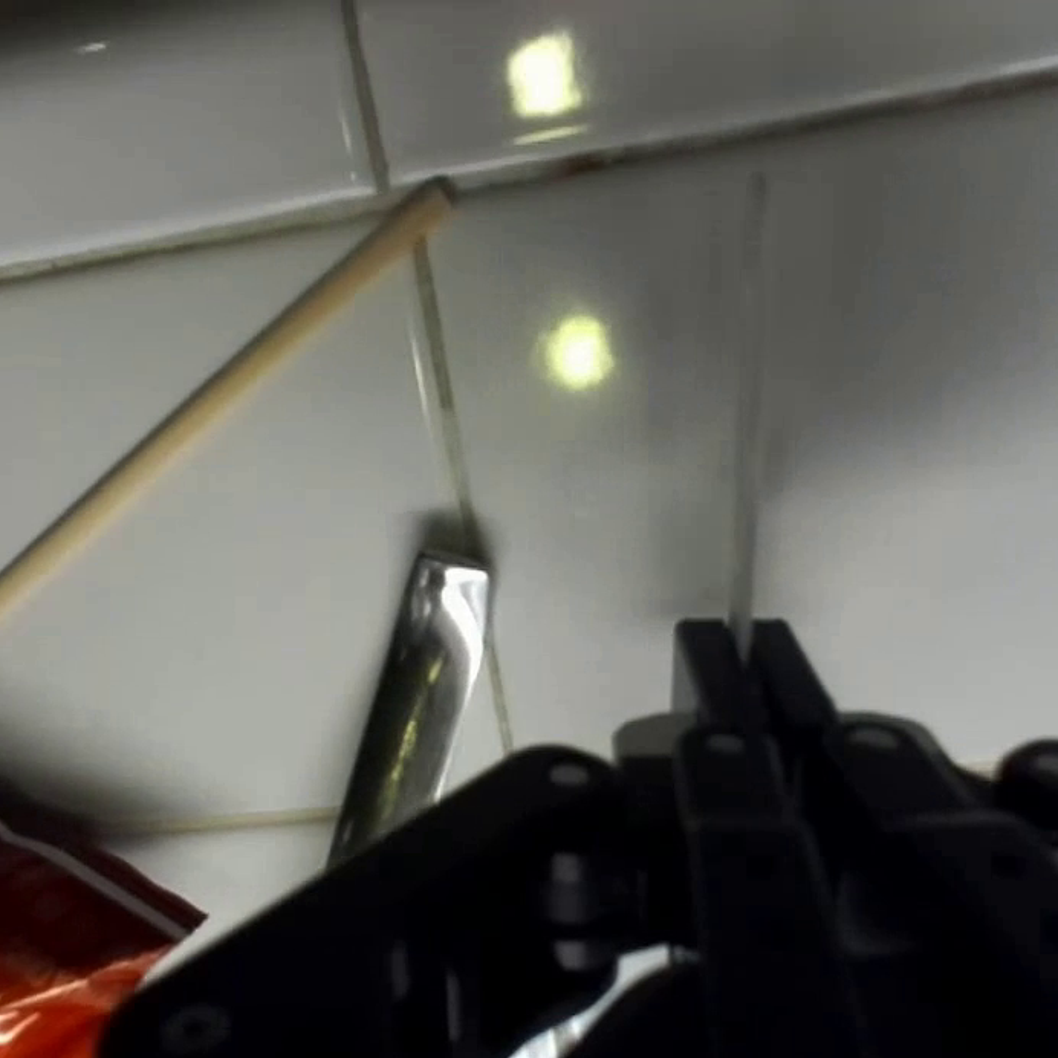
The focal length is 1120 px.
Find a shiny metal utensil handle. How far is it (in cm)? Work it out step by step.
Position in the image: (434, 659)
Opposite edges: (372, 704), (455, 727)
Apparent span = sqrt((455 - 372)^2 + (727 - 704)^2) = 86 px
True span: about 1.5 cm
Distance from the camera = focal length * true span / apparent span = 1120 * 1.5 / 86 = 19.5 cm
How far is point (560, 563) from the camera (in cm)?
19.0
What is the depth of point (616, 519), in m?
0.19
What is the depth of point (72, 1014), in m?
0.20
